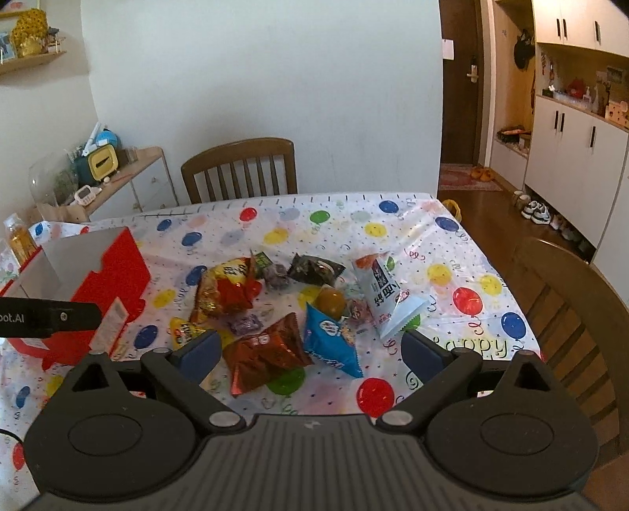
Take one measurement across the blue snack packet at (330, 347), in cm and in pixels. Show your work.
True span ≈ 3.6 cm
Opposite edges: (322, 360), (341, 330)
Apparent span = √((341 - 322)² + (360 - 330)²) = 36 px
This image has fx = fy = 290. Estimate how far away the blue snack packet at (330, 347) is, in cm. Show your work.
Depth = focal length × true span / apparent span = 290 × 3.6 / 36 = 29.0 cm
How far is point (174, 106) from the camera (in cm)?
107.0
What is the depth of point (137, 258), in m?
0.428
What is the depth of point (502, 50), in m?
1.765
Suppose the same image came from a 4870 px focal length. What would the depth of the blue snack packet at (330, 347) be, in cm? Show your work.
Depth = focal length × true span / apparent span = 4870 × 3.6 / 36 = 487.0 cm
